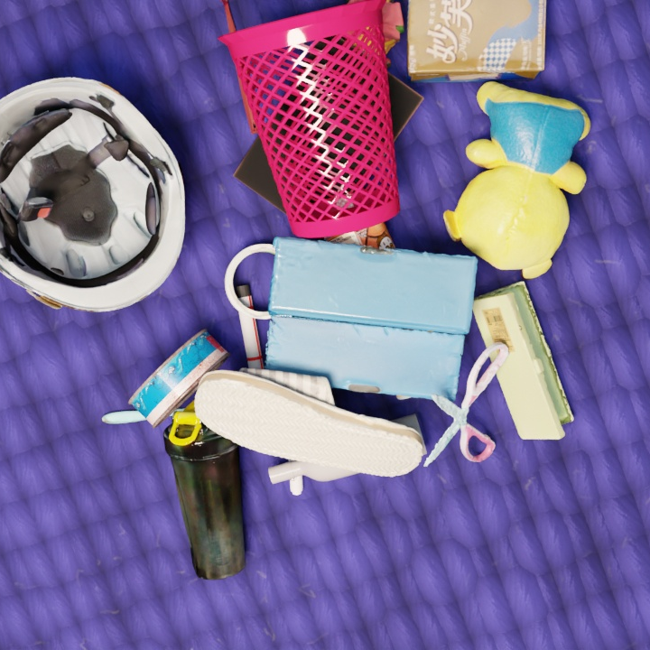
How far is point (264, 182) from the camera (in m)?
0.999
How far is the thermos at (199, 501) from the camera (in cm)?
103.3
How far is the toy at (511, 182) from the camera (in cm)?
96.7
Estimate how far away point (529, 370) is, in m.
0.968
